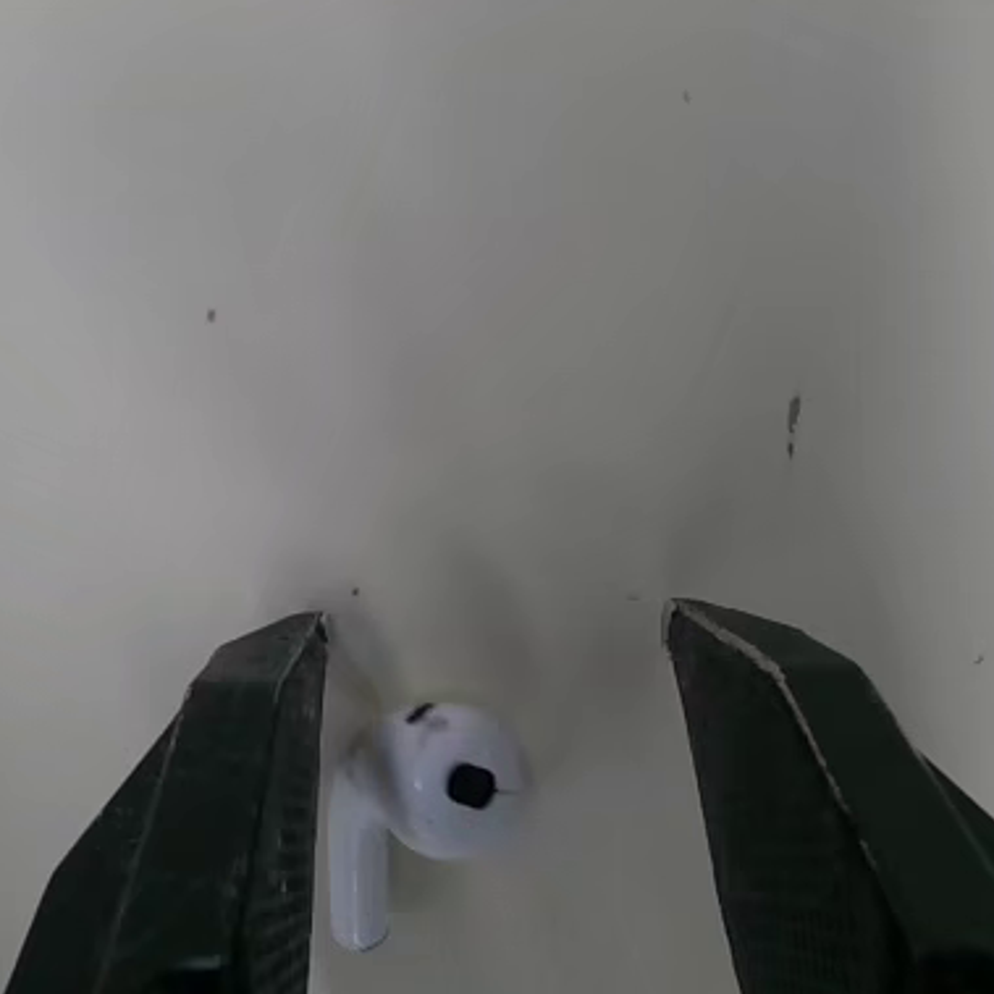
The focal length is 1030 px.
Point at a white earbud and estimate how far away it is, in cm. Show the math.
Pixel: (441, 777)
Endpoints: (331, 871), (506, 728)
Apparent size = √((506 - 331)² + (871 - 728)²) = 226 px
Physical size ≈ 2.2 cm
Depth = focal length · physical size / apparent size = 1030 · 2.2 / 226 = 10.0 cm
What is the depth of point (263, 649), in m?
0.083
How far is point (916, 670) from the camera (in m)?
0.108
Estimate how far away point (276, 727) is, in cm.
7.4
